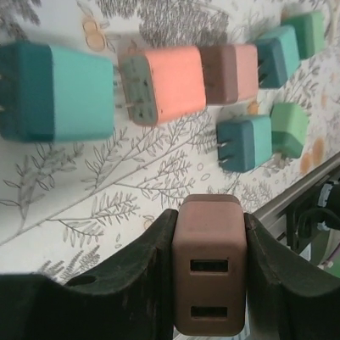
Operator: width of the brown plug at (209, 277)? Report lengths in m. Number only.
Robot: 0.025
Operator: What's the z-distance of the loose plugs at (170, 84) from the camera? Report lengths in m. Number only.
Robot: 0.187
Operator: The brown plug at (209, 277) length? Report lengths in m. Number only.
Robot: 0.055
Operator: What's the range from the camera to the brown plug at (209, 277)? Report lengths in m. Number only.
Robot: 0.113
